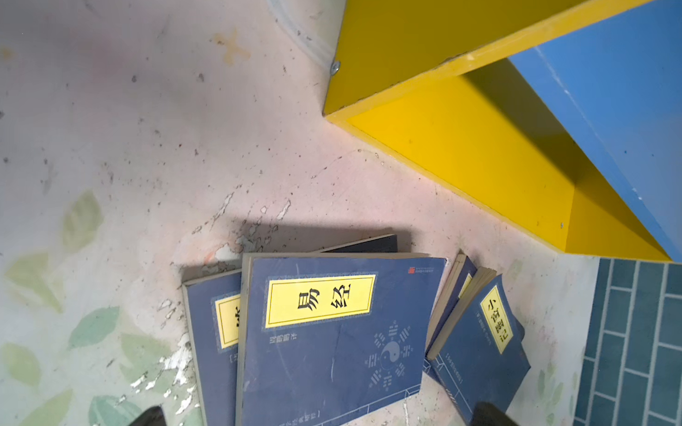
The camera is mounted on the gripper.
Operator: What's the depth of pixel <635, 278> in this frame?
[A] 43.9 cm
[B] 70.9 cm
[C] 16.8 cm
[D] 27.1 cm
Robot: B
Operator: What's the camera depth reading for pixel <206, 299>?
[A] 18.2 cm
[B] 8.5 cm
Robot: A
Operator: Kindly provide the distance between pixel <31, 124> and pixel <0, 148>.
Robot: 1.6 cm.
